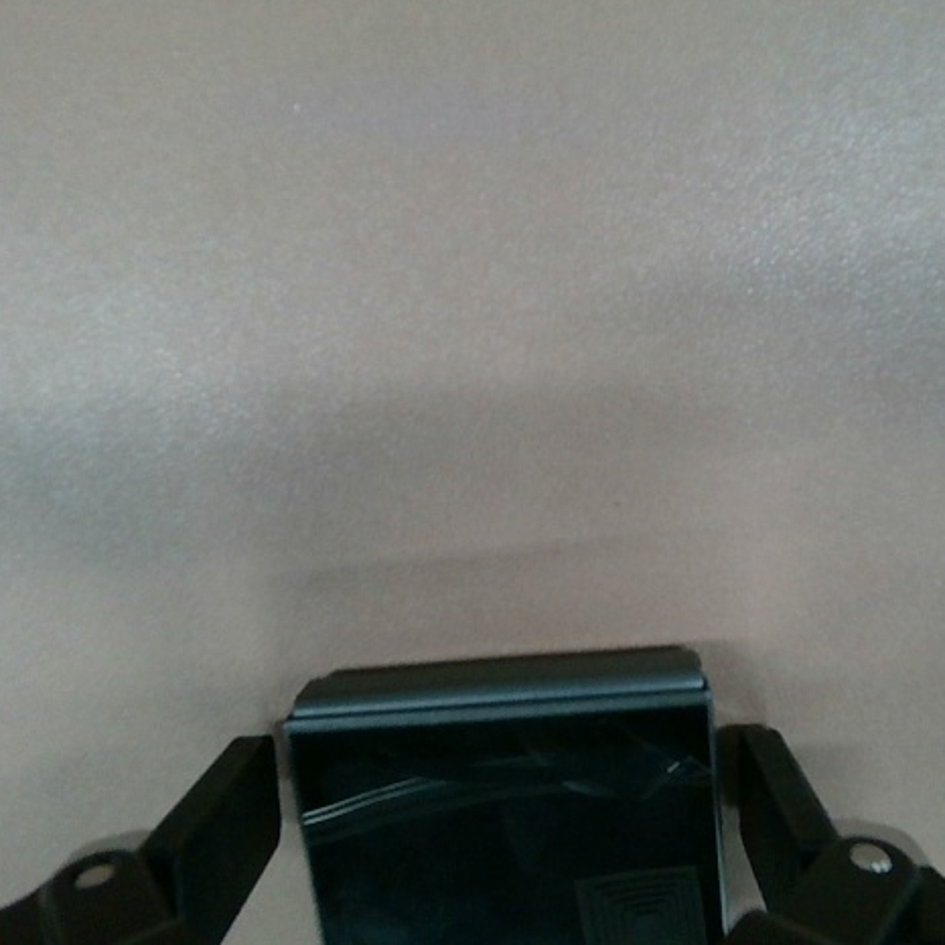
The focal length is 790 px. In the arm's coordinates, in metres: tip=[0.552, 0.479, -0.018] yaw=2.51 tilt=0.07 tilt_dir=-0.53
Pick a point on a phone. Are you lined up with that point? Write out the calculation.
Phone: at (505, 804)
Where the gripper would land: (509, 747)
Gap right in the image ≈ 0.004 m
Gap up in the image ≈ 0.007 m (measured parallel to the ground, though from here the point appears below the landing spot)
Image right, in the arm's axes = (cos(yaw), sin(yaw)) = (cos(2.51), sin(2.51)) = (-0.807, 0.590)
Image up, in the arm's axes = (-sin(yaw), cos(yaw)) = (-0.590, -0.807)
Move = gap right × image right + gap up × image up = 0.004 × (-0.807, 0.590) + 0.007 × (-0.590, -0.807) = (-0.007, -0.003) m
Target = tip + move = (0.552, 0.479) + (-0.007, -0.003) = (0.545, 0.476) m
Distance to move = √((-0.007)² + (-0.003)²) = 0.008 m
Lined up (within 0.02 m)? 0.008 < 0.02, so yes
